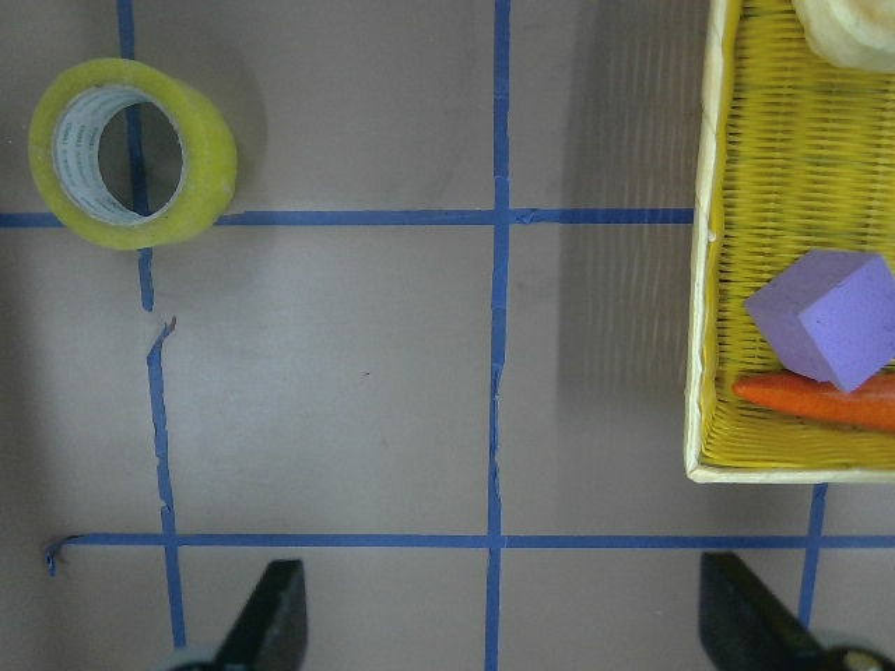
- How far sideways must you move the gripper to be aligned with the tape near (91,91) in cm?
- 22.7 cm left
- What's the camera depth reading for the tape in cm?
- 38.3 cm
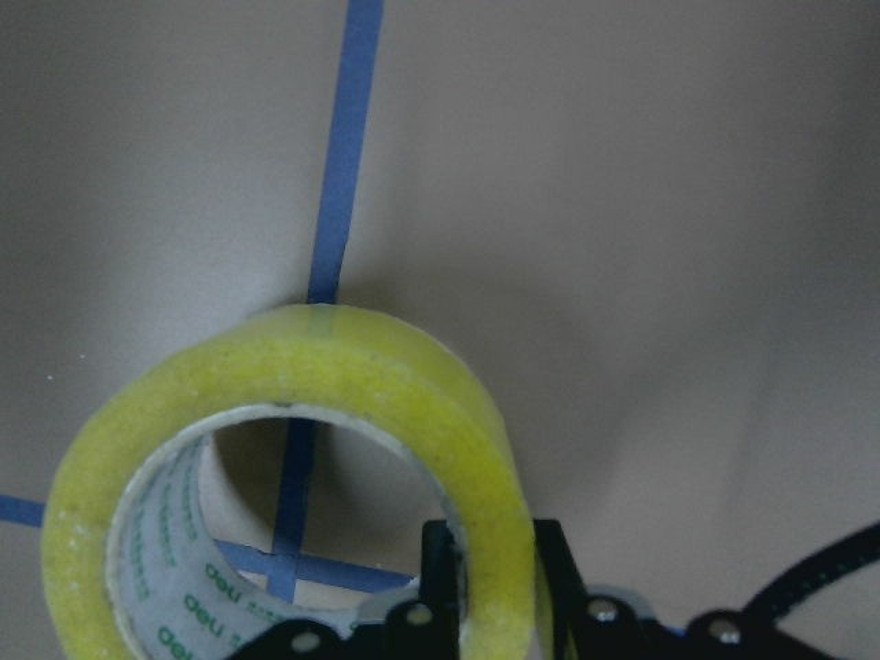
- How far sideways must you move the gripper to be aligned with the tape in cm?
- 8.3 cm left
- What's the camera depth reading for the tape in cm?
- 15.0 cm
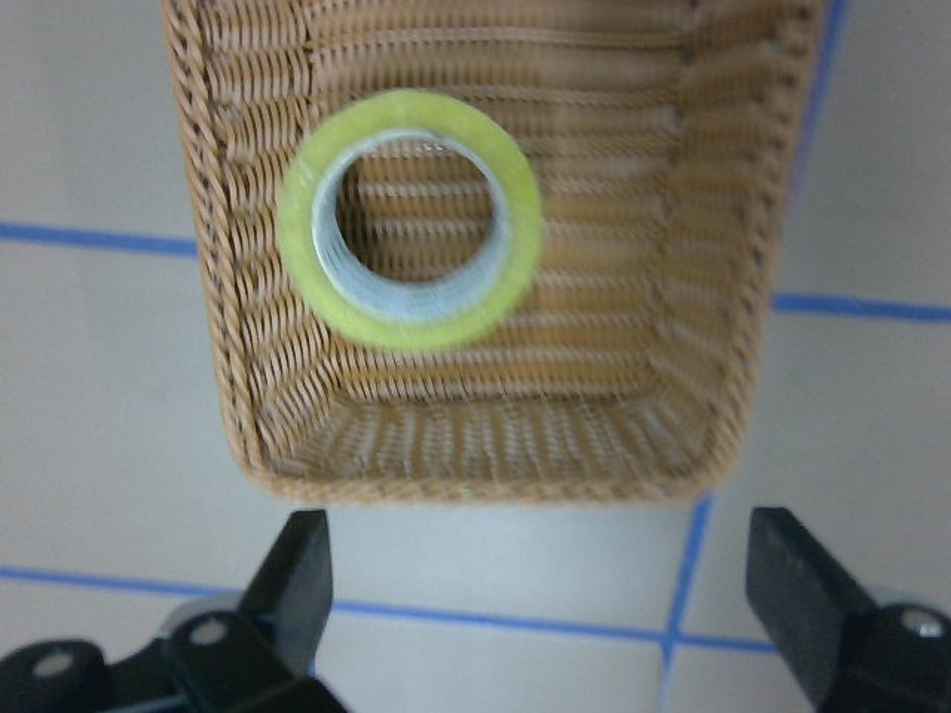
- How far sideways must you move the gripper to be aligned with the tape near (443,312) in cm?
- 3.5 cm left
- What's the camera depth reading for the tape in cm?
- 30.9 cm
